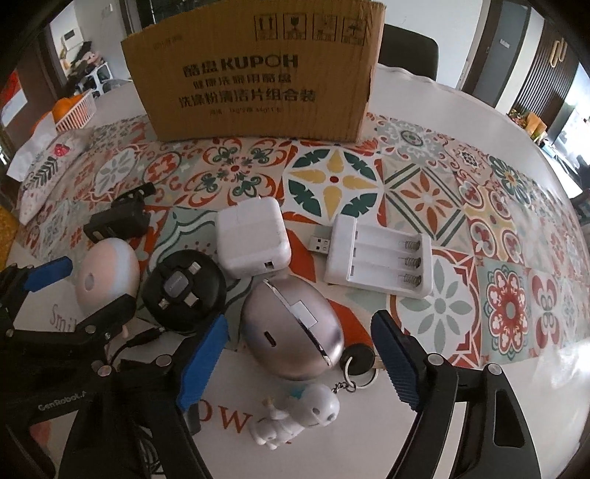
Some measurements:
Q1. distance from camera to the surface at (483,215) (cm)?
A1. ~17.8 cm

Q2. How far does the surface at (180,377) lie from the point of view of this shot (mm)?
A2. ~61 mm

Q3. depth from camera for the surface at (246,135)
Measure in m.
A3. ~0.210 m

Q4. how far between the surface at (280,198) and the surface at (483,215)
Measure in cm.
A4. ~21.0 cm

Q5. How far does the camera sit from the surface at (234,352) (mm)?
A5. ~129 mm

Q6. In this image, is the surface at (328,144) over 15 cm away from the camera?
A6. yes

